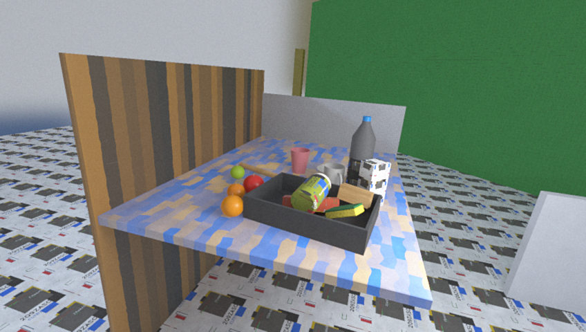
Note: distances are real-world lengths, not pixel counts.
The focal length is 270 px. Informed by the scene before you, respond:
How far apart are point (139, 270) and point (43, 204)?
1.71 metres

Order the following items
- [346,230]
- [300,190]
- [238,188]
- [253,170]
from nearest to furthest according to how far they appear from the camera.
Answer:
[346,230] < [300,190] < [238,188] < [253,170]

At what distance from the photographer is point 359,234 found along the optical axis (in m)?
0.71

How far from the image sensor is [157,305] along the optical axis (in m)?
1.15

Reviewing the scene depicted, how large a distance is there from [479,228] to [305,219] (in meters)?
2.09

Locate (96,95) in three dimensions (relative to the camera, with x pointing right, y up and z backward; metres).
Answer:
(-0.539, 0.192, -0.753)

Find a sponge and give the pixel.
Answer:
(344, 211)

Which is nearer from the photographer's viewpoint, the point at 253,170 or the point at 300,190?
the point at 300,190

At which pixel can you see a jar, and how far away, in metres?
(311, 193), 0.802 metres

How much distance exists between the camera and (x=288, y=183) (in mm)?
1059

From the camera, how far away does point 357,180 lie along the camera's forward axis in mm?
1037

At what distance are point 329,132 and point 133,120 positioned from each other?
1.22 m

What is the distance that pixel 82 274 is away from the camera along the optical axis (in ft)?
4.71

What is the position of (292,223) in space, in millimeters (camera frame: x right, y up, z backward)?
(-1, -166, -791)

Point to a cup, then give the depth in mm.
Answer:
[299,160], 1247 mm

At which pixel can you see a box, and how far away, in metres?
[374,176], 0.943 metres

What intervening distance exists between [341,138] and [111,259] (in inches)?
54.65

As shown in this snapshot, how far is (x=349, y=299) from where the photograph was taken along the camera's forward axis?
55.33 inches

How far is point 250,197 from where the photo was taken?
2.739 feet

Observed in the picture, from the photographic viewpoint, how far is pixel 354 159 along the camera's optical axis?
102.2cm

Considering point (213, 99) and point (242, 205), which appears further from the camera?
point (213, 99)
